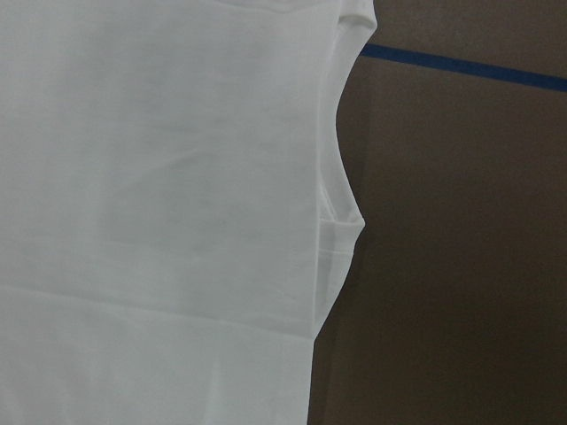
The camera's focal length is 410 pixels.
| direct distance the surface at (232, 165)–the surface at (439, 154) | 14.8cm. |
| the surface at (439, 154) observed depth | 29.3cm. |
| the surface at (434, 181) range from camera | 29.2cm. |
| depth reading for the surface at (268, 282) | 28.3cm. |
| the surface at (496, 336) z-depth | 28.1cm. |
